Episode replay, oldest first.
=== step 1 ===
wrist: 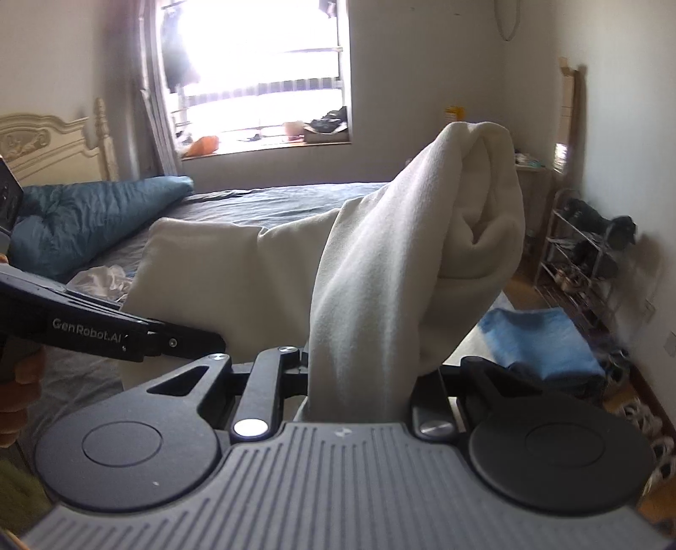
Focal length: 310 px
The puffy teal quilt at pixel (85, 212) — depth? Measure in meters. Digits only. 1.00
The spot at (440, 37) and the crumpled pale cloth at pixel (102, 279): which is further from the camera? spot at (440, 37)
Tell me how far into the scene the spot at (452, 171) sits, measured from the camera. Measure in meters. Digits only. 0.08
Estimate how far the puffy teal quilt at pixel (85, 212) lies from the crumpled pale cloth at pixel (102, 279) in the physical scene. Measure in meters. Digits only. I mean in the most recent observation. 0.41
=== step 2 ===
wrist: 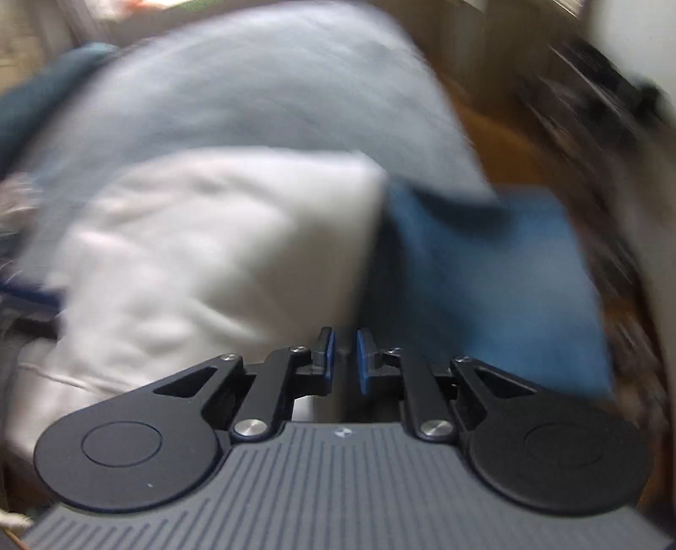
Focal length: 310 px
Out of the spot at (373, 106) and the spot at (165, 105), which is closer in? spot at (373, 106)
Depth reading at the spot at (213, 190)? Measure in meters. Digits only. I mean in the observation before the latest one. 2.26
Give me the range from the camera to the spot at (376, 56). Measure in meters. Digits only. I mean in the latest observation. 0.72
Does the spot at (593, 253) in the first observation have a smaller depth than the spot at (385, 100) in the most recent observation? no
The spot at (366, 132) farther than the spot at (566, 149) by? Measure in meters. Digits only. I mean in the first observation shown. 0.79
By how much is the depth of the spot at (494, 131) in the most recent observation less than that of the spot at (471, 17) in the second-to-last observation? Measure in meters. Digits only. 0.30
